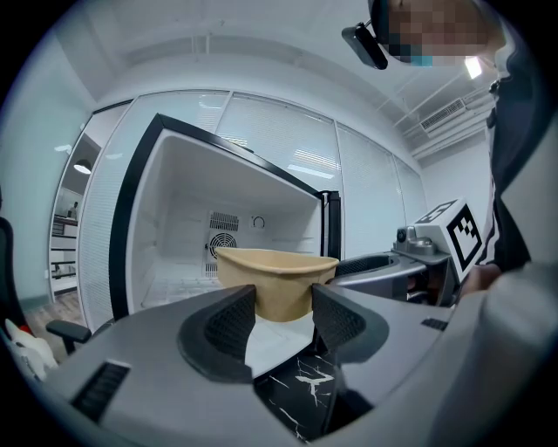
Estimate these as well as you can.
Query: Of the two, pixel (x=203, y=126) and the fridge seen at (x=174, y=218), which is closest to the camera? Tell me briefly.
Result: I'd say the fridge seen at (x=174, y=218).
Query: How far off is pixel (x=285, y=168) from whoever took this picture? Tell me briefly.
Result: 93.0 cm from the camera.
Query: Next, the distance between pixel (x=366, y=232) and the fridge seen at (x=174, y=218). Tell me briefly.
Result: I get 131.0 cm.
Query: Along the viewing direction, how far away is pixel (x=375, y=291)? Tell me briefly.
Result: The depth is 9.5 cm.
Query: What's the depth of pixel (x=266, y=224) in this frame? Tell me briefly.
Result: 48.7 cm, roughly.
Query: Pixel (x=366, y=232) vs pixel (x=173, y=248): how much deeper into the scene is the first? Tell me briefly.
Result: About 79.5 cm.
